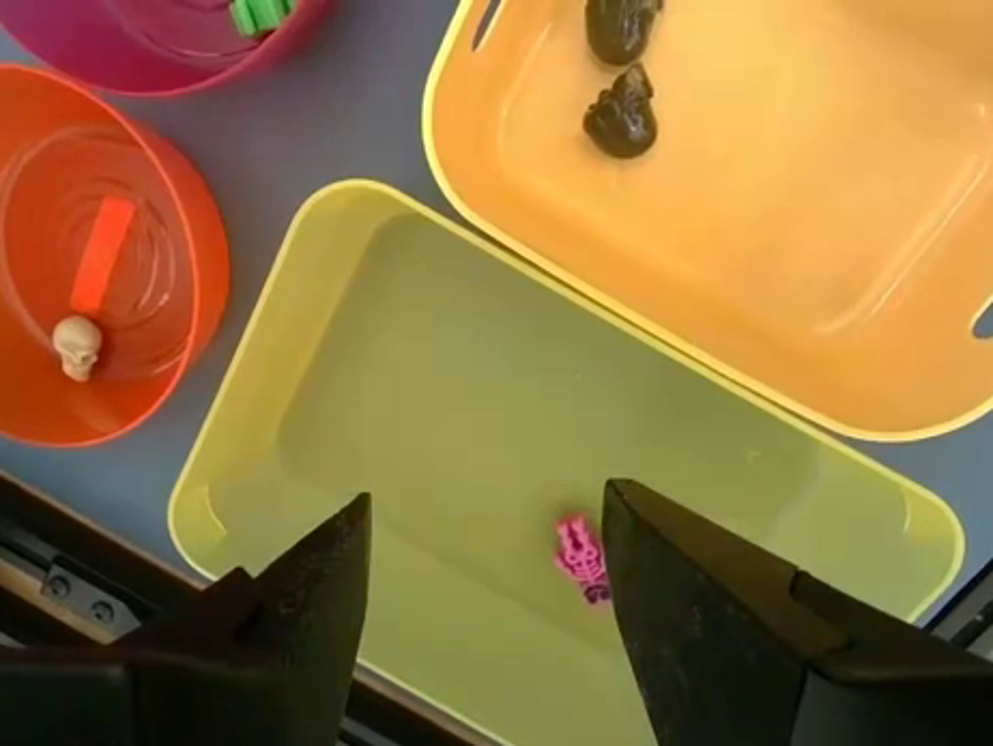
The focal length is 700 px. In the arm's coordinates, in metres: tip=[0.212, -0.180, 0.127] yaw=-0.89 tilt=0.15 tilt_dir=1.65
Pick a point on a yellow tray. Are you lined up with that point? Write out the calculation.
Yellow tray: pixel (422, 388)
Going straight down, the gripper lands at: (485, 346)
Gap right in the picture ≈ -0.022 m
Gap up in the picture ≈ -0.017 m
Picture right, in the arm's axes = (cos(yaw), sin(yaw)) = (cos(-0.89), sin(-0.89)) = (0.629, -0.777)
Picture up, in the arm's axes = (-sin(yaw), cos(yaw)) = (0.777, 0.629)
Move = gap right × picture right + gap up × picture up = -0.022 × (0.629, -0.777) + (-0.017) × (0.777, 0.629) = (-0.027, 0.006) m
Target = tip + move = (0.212, -0.180) + (-0.027, 0.006) = (0.185, -0.174) m
Length of the move = √((-0.027)² + 0.006²) = 0.028 m
Lined up (within 0.02 m)? 0.028 ≥ 0.02, so no
